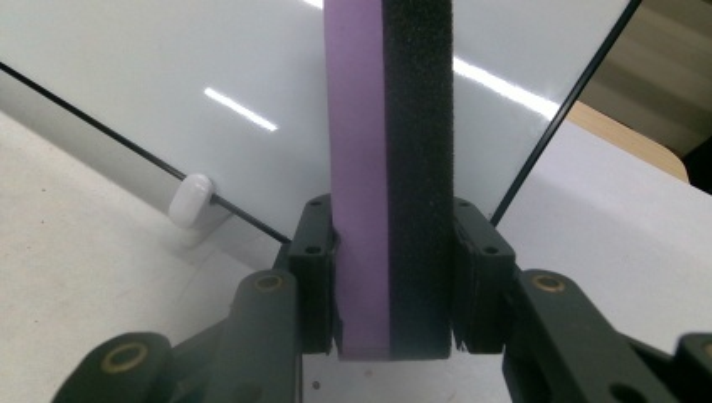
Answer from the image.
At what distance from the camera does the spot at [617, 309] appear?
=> Roughly 20.7 cm.
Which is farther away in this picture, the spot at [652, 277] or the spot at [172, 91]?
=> The spot at [652, 277] is further.
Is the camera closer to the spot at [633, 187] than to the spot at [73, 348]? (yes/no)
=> no
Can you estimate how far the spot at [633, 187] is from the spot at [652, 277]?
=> I'd say 8.5 cm.
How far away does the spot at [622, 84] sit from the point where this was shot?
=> 114.6 cm from the camera.
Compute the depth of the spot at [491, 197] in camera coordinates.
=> It's roughly 13.0 cm from the lens.
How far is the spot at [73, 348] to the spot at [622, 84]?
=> Just about 145.1 cm.
